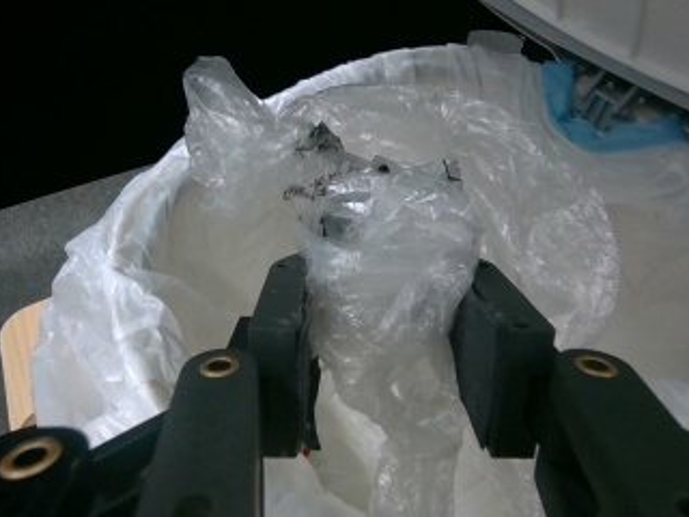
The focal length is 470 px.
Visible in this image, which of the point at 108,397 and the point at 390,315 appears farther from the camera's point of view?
the point at 108,397

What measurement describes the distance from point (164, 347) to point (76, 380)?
1.35 inches

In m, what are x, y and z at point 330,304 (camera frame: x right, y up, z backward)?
(-0.003, -0.009, -0.094)

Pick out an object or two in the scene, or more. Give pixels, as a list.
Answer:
- clear plastic bag [634,281]
- crumpled clear plastic wad [388,268]

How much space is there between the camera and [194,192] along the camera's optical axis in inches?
7.37

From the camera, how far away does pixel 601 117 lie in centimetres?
18.9

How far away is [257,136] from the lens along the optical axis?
0.430 feet

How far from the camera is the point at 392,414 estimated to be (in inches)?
3.68

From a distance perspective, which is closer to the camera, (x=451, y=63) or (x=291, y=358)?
(x=291, y=358)

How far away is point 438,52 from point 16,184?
3.629 ft

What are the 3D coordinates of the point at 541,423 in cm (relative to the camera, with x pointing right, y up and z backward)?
(3.1, -2.6, -7.4)

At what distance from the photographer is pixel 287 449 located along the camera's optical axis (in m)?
0.079

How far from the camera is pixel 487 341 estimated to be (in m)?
0.078

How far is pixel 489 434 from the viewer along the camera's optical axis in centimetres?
7.8

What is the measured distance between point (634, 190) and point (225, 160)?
152 millimetres

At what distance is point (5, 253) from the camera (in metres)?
1.218

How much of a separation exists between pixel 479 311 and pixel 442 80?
0.171 m

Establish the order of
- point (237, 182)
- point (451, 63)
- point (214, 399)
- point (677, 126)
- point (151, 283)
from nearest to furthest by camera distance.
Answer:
point (214, 399) < point (237, 182) < point (151, 283) < point (677, 126) < point (451, 63)
